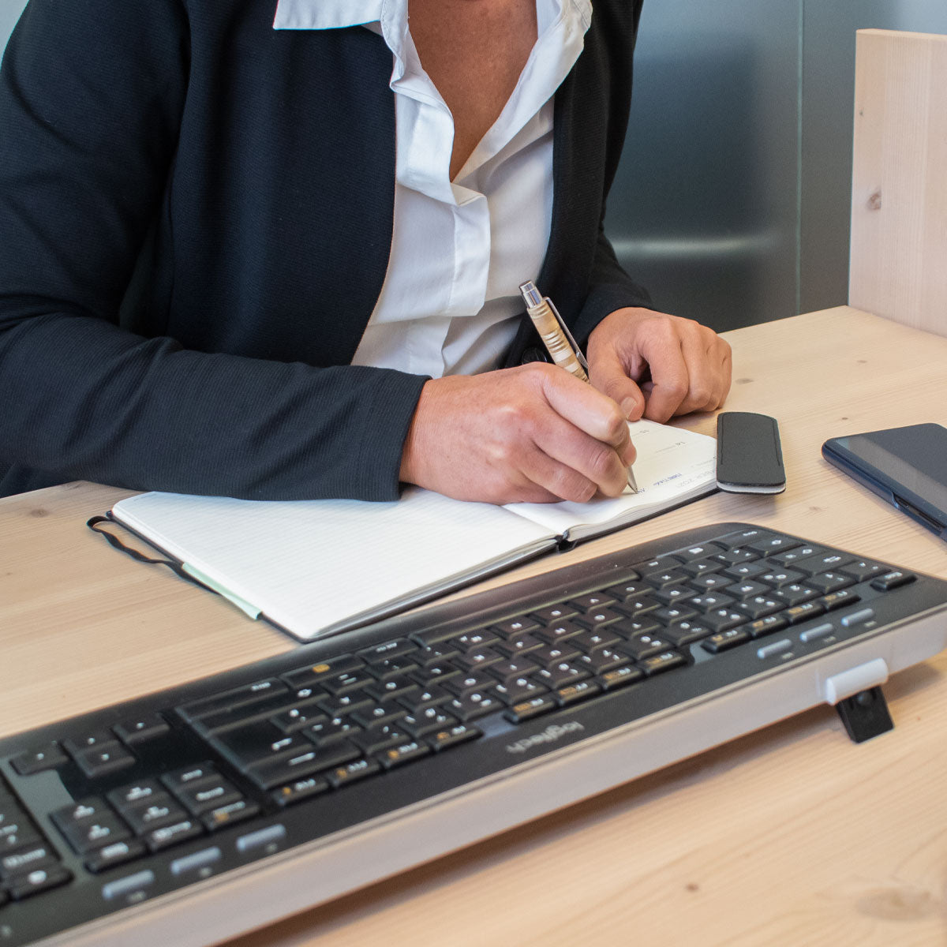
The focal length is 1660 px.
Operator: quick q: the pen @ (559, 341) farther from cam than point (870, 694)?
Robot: yes
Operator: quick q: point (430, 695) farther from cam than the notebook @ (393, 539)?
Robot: no
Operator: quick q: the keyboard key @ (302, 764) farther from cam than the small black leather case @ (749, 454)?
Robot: no
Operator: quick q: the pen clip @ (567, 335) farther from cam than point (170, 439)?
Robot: yes
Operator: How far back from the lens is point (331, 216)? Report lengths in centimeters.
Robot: 89.7
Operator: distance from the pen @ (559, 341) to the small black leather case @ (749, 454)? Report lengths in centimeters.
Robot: 12.4
